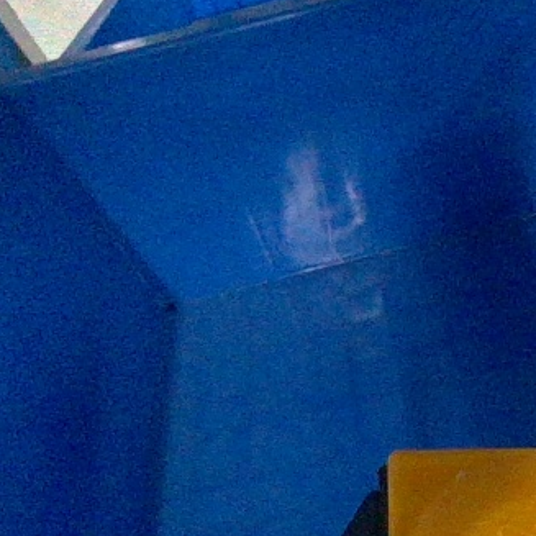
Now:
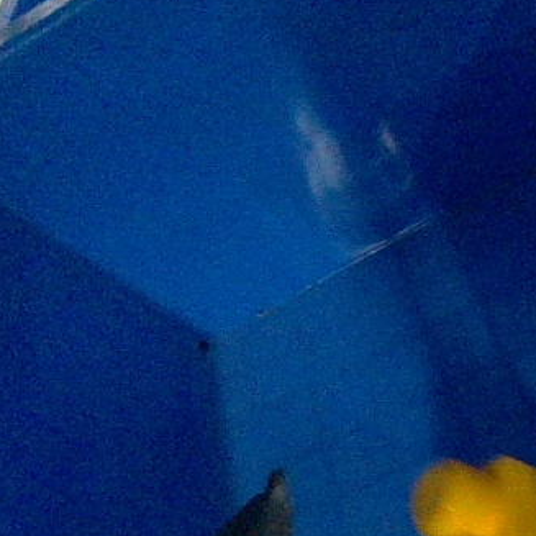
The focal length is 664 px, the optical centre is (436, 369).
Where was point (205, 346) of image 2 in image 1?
[173, 308]
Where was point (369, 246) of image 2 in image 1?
[317, 262]
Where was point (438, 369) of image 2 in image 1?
[346, 356]
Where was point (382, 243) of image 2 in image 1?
[327, 262]
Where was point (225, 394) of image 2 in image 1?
[180, 346]
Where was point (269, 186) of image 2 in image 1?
[257, 198]
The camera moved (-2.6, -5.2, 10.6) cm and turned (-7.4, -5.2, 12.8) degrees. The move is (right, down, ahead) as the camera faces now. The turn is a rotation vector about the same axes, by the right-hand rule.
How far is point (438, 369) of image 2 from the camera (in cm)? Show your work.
Match in image 1: (346, 356)
Lens distortion: small
With the camera's turn undone = (346, 356) rotated by (7.4, 5.2, -12.8) degrees = (396, 284)
Shift in y = 284 − 369 = -85 px
Pixels from centre = 284 − 369 = -85 px
Depth = (focal length × move down − pixels from centre × move ahead) ÷ shift = (664 × (-5.2) − (-85) × 10.6) ÷ (-85) = (-3452.8 − (-901)) ÷ (-85) = -2551.8 ÷ (-85) = 30.0 cm
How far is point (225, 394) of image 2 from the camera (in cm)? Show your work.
Match in image 1: (180, 346)
Lens distortion: small
With the camera's turn undone = (180, 346) rotated by (7.4, 5.2, -12.8) degrees = (237, 312)
Shift in y = 312 − 394 = -82 px
Pixels from centre = 312 − 369 = -57 px
Depth = (focal length × move down − pixels from centre × move ahead) ÷ shift = (664 × (-5.2) − (-57) × 10.6) ÷ (-82) = (-3452.8 − (-604.2)) ÷ (-82) = -2848.6 ÷ (-82) = 34.7 cm
